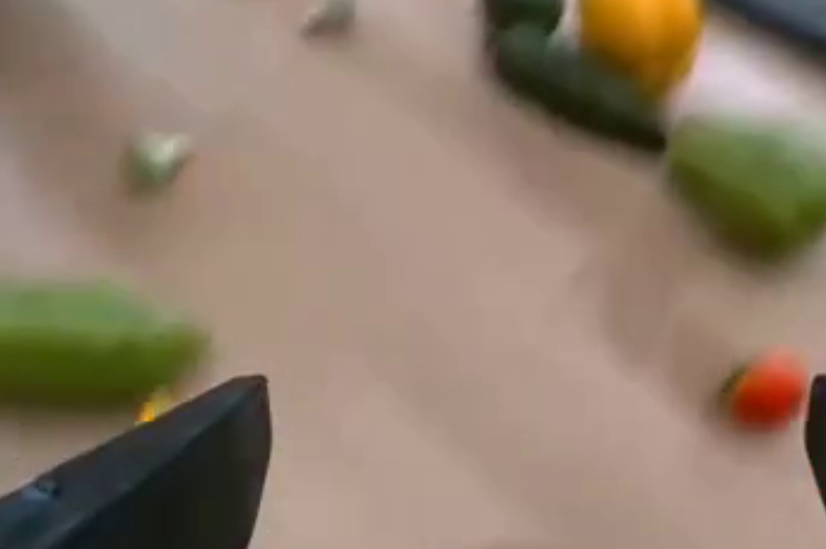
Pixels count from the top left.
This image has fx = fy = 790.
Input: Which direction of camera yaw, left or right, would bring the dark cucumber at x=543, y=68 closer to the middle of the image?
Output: right
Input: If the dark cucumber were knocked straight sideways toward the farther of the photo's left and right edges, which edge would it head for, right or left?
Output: left
